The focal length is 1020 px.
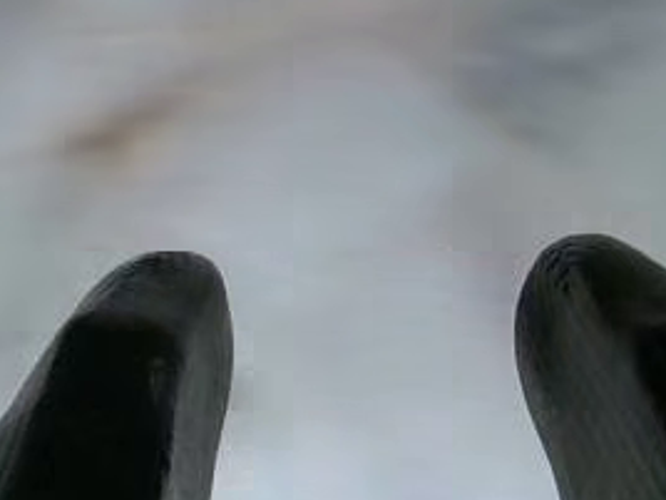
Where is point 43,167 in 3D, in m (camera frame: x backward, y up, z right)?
(-0.859, 0.070, -0.250)

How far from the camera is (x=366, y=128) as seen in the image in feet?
2.801

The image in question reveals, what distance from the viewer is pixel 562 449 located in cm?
9.0

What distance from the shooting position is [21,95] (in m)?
0.853

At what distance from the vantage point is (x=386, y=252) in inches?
33.96

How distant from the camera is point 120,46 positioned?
845 millimetres

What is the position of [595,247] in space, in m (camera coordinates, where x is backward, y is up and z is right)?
(-0.102, 0.000, 0.026)

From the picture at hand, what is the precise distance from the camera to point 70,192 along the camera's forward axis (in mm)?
859

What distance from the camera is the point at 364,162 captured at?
33.74 inches

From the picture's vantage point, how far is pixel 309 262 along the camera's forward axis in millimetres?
862

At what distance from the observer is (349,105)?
85.1cm
